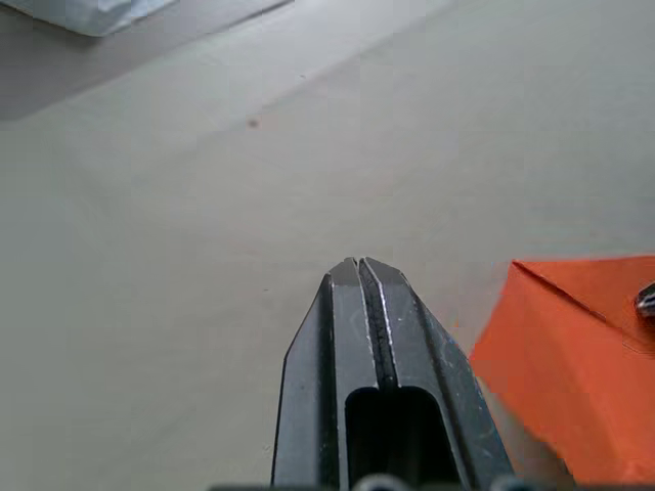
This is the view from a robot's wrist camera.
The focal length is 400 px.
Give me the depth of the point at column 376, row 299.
7.3 centimetres
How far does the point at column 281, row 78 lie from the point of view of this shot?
18.6 centimetres
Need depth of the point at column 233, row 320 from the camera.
12.4 centimetres
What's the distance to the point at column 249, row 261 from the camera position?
13.5 centimetres
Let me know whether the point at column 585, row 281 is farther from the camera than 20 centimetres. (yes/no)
no
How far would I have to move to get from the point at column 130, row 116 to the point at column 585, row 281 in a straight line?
17.9 centimetres
